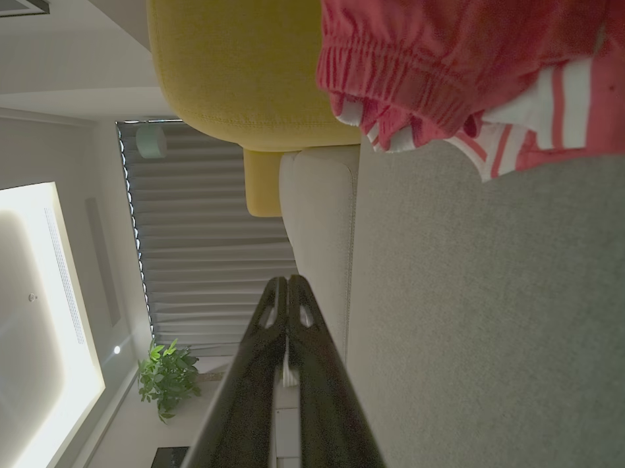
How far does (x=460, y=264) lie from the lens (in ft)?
0.637

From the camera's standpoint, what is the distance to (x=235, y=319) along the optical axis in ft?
13.825

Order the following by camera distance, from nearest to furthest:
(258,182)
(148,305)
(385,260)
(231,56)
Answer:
(385,260) → (231,56) → (258,182) → (148,305)

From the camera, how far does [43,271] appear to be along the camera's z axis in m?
2.467

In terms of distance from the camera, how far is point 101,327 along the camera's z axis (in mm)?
3408

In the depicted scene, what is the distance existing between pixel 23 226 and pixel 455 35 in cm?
312.9

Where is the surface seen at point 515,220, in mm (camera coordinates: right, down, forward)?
(92, -6, 156)

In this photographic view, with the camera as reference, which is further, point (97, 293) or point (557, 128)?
point (97, 293)

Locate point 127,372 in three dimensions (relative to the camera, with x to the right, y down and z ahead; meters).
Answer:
(-2.414, 1.805, 3.904)

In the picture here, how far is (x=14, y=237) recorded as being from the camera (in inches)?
85.97

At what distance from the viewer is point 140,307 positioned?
396.9cm

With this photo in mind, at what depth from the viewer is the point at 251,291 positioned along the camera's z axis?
4129 millimetres

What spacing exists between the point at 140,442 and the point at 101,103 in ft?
10.030

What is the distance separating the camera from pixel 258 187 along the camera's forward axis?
9.573 ft

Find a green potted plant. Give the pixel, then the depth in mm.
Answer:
(167, 375), 3295 mm

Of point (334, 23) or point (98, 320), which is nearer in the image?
point (334, 23)

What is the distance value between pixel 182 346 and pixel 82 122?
9.616 feet

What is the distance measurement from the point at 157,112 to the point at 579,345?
128.24 inches
